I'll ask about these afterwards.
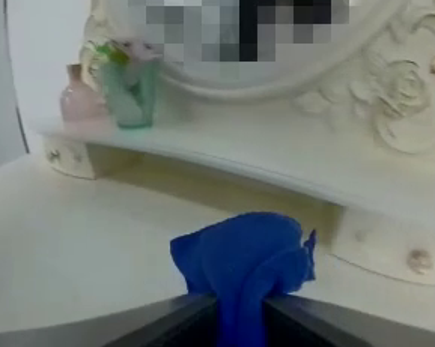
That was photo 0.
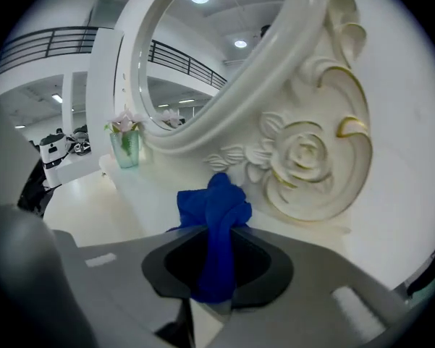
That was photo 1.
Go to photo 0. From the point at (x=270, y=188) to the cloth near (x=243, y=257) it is 24.4 cm.
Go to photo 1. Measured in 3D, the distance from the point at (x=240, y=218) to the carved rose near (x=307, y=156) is 8.9 cm.
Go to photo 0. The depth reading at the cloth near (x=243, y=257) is 10.5 cm.
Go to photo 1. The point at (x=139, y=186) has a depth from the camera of 19.5 cm.
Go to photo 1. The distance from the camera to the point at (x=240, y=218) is 10.3 cm.
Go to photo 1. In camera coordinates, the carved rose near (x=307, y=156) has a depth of 8.6 cm.
